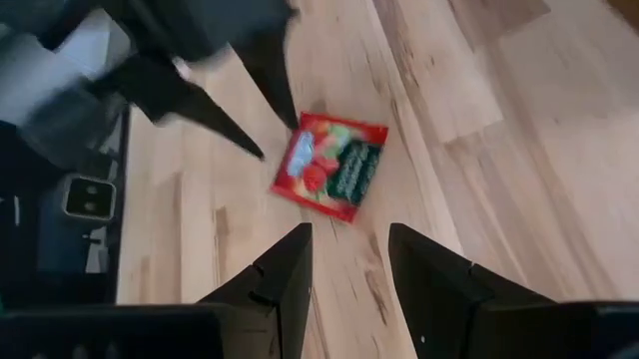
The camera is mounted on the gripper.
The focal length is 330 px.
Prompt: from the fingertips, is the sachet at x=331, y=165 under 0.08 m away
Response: no

